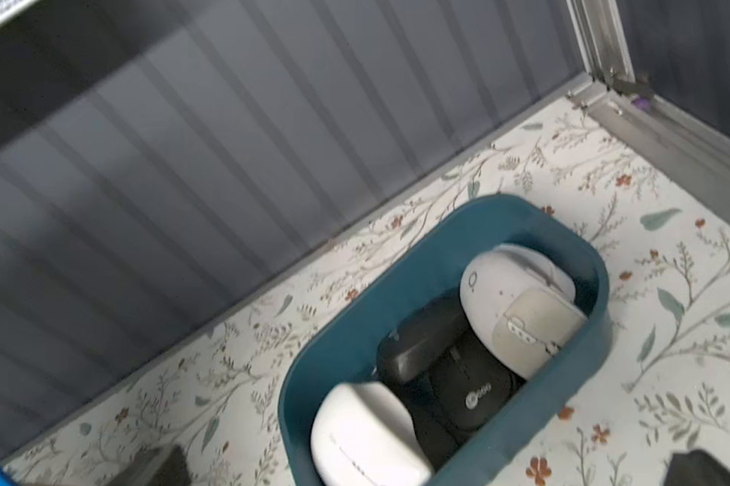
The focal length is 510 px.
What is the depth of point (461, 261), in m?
0.451
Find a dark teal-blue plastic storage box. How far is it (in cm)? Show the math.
Pixel: (494, 220)
Endpoints: (359, 294), (517, 452)
Size in the image = √((517 − 359)² + (452 − 294)²) = 223 px
True size ≈ 17.4 cm
Depth = focal length × true size / size in the image = 510 × 17.4 / 223 = 39.8 cm
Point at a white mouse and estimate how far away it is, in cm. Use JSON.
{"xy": [370, 460], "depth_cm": 32.7}
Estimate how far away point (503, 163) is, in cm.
56.0
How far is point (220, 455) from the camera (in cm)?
46.2
